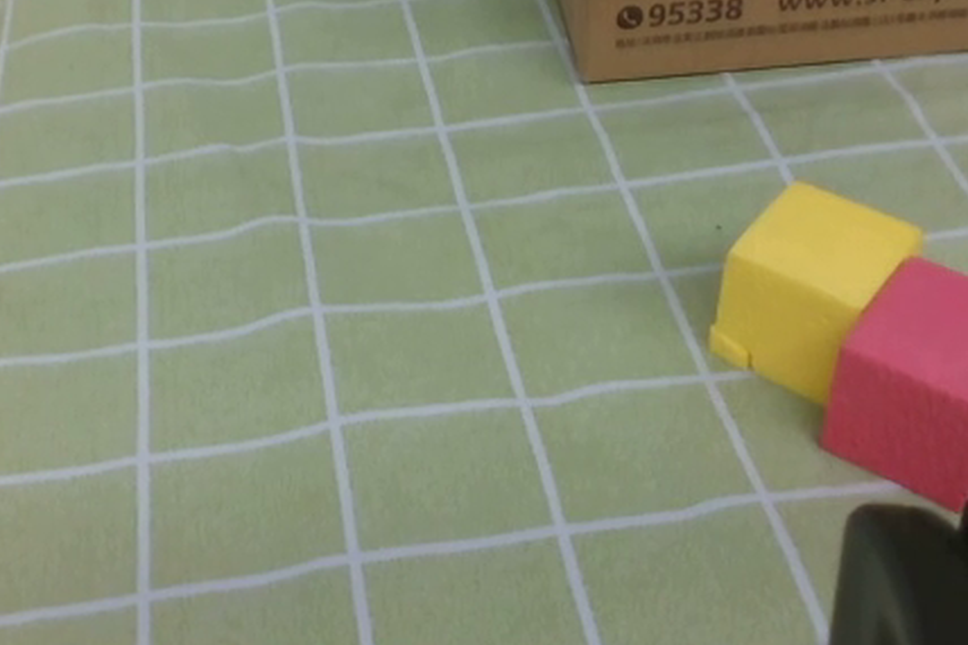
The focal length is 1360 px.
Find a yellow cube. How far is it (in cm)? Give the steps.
Pixel: (815, 256)
Endpoints: (762, 376), (849, 202)
Apparent size = sqrt((849 - 762)^2 + (376 - 202)^2) = 195 px
Physical size ≈ 4.8 cm
Distance from the camera = focal length * physical size / apparent size = 1360 * 4.8 / 195 = 33.5 cm
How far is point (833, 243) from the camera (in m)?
0.33
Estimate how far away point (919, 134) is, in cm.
42.1
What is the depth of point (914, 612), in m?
0.09
